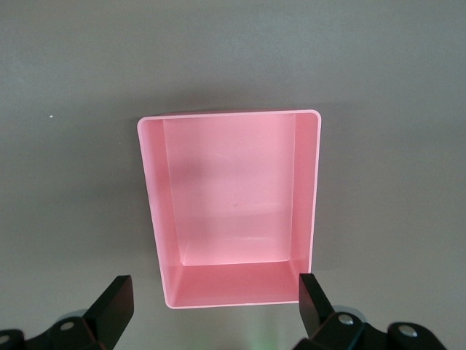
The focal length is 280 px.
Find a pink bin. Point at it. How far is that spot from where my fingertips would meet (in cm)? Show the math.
Where the fingertips would meet: pixel (216, 278), depth ≈ 16.4 cm
Pink bin: pixel (231, 175), depth ≈ 49.7 cm
Ahead = object depth - fingertip depth = 49.7 - 16.4 = 33.3 cm
Right of the fingertips ≈ 0.6 cm
Down from the fingertips ≈ -6.1 cm
Distance = √(ahead² + right² + down²) = √(33.3² + 0.6² + (-6.1)²) = 33.9 cm
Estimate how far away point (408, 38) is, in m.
0.42
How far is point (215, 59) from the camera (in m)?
0.43
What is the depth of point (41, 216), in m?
0.52
